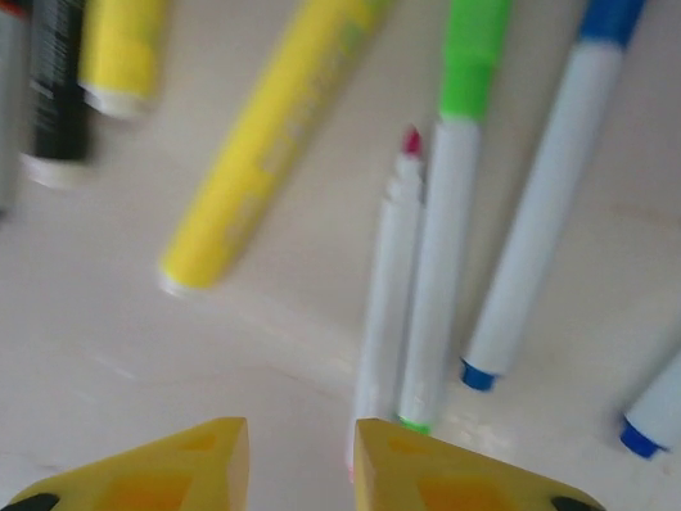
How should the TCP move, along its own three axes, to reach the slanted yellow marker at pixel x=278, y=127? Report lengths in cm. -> You'd move 0.5 centimeters to the left, 4.9 centimeters up and 4.3 centimeters forward.
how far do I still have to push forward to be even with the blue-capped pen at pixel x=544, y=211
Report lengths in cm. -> 2.9 centimeters forward.
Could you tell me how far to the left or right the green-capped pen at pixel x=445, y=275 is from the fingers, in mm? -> That's 33 millimeters to the right.
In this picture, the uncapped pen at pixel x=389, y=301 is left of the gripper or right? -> Right!
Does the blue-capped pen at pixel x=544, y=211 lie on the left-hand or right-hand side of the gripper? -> My answer: right.
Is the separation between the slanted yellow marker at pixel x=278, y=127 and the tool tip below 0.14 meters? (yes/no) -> yes
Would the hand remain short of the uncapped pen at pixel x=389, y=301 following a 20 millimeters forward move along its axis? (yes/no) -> yes
